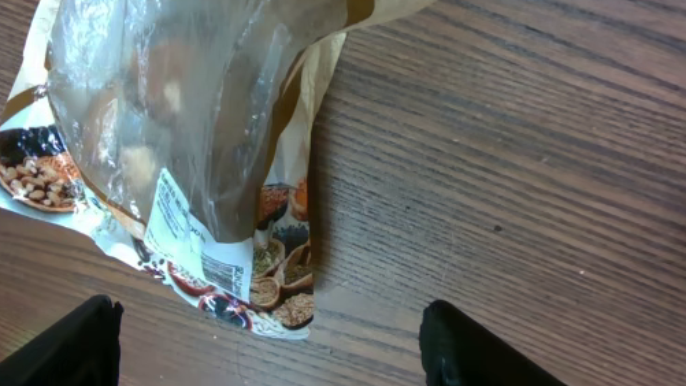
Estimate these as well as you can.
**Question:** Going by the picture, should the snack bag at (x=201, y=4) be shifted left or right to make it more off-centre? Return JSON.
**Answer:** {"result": "left"}

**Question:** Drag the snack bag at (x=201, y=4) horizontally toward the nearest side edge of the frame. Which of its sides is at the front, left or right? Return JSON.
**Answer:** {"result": "left"}

